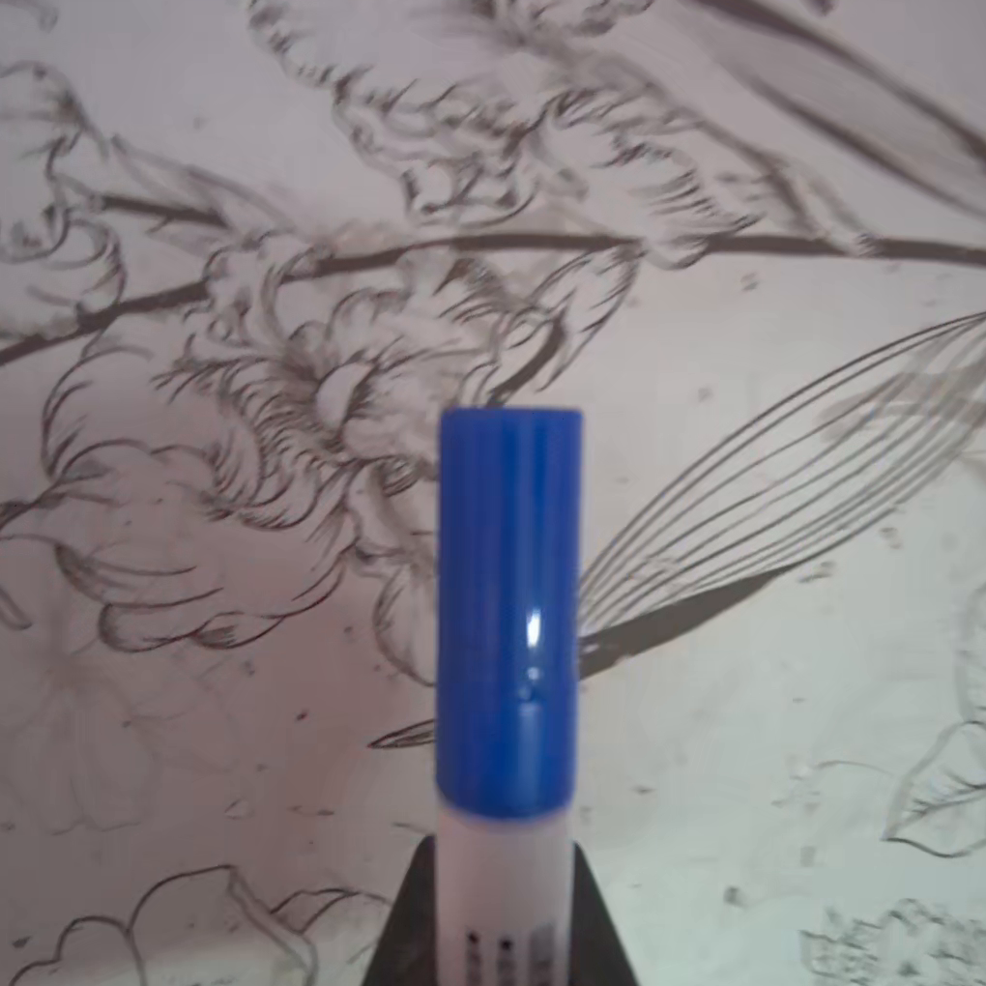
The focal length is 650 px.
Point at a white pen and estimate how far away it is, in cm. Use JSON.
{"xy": [510, 452], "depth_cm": 5.3}
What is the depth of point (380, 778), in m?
0.127
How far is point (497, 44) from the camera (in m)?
0.156
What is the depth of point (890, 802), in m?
0.150
